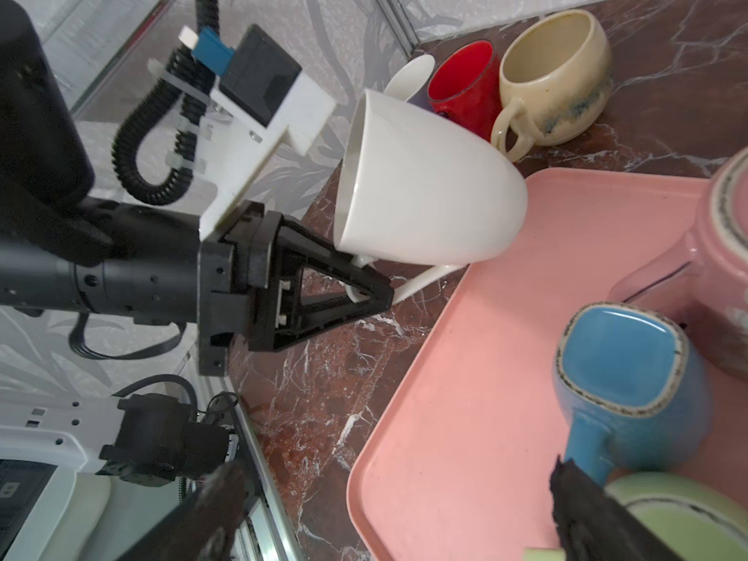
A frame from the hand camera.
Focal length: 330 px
Q1. Sweeping the white mug near 433,195 closer to the cream mug near 574,87: fingers go on which side of the white mug near 433,195, right or left, in the camera view?
[a] left [b] right
A1. [a]

Q2. For a time-of-flight sensor at the lens, would the white mug near 433,195 or the cream mug near 574,87 return its echo earlier? Choose the cream mug near 574,87 or the white mug near 433,195.
[a] the white mug [b] the cream mug
A2. [a]

Q3. Suppose a person claims the red mug near 465,101 is closer to the lens than the white mug near 433,195. Is that person right or wrong?
[a] right [b] wrong
A3. [b]

Q4. Sweeping your gaze up the frame from its lower edge, which would you notice first, the cream mug near 574,87 or the white mug near 433,195?
[a] the cream mug [b] the white mug
A4. [b]

